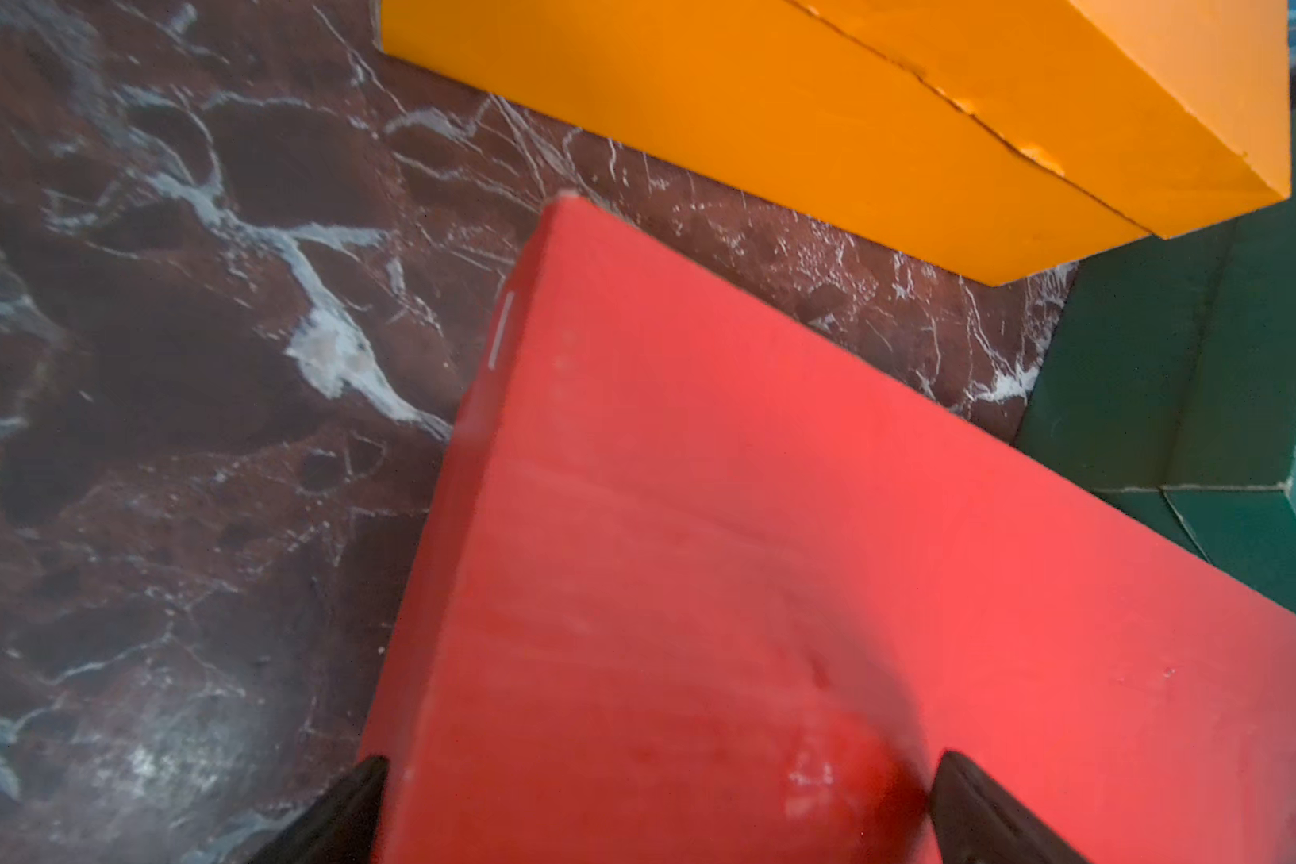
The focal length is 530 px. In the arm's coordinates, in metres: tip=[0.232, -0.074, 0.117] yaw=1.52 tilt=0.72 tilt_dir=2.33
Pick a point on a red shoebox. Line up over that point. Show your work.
Red shoebox: pixel (751, 586)
Where the gripper would land: (663, 776)
Error right in the picture ≈ 0.009 m
Error up in the picture ≈ 0.034 m
Picture right, in the arm's axes = (cos(yaw), sin(yaw)) = (cos(1.52), sin(1.52)) = (0.051, 0.999)
Picture up, in the arm's axes = (-sin(yaw), cos(yaw)) = (-0.999, 0.051)
Move = error right * picture right + error up * picture up = 0.009 * (0.051, 0.999) + 0.034 * (-0.999, 0.051) = (-0.034, 0.011) m
Target = tip + move = (0.232, -0.074) + (-0.034, 0.011) = (0.198, -0.063) m
Length of the move = sqrt((-0.034)^2 + 0.011^2) = 0.036 m
Already lined up (within 0.02 m)? 0.036 >= 0.02, so no
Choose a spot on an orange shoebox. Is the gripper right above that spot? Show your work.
Orange shoebox: pixel (999, 136)
Where the gripper would land: (663, 776)
Error right in the picture ≈ 0.153 m
Error up in the picture ≈ 0.167 m
Picture right, in the arm's axes = (cos(yaw), sin(yaw)) = (cos(1.52), sin(1.52)) = (0.051, 0.999)
Picture up, in the arm's axes = (-sin(yaw), cos(yaw)) = (-0.999, 0.051)
Move = error right * picture right + error up * picture up = 0.153 * (0.051, 0.999) + 0.167 * (-0.999, 0.051) = (-0.159, 0.161) m
Target = tip + move = (0.232, -0.074) + (-0.159, 0.161) = (0.073, 0.087) m
Length of the move = sqrt((-0.159)^2 + 0.161^2) = 0.226 m
Lined up (within 0.02 m)? 0.226 >= 0.02, so no
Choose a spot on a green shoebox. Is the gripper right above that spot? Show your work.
Green shoebox: pixel (1227, 401)
Where the gripper would land: (663, 776)
Error right in the picture ≈ 0.297 m
Error up in the picture ≈ 0.085 m
Picture right, in the arm's axes = (cos(yaw), sin(yaw)) = (cos(1.52), sin(1.52)) = (0.051, 0.999)
Picture up, in the arm's axes = (-sin(yaw), cos(yaw)) = (-0.999, 0.051)
Move = error right * picture right + error up * picture up = 0.297 * (0.051, 0.999) + 0.085 * (-0.999, 0.051) = (-0.070, 0.301) m
Target = tip + move = (0.232, -0.074) + (-0.070, 0.301) = (0.162, 0.227) m
Length of the move = sqrt((-0.070)^2 + 0.301^2) = 0.309 m
Lined up (within 0.02 m)? 0.309 >= 0.02, so no
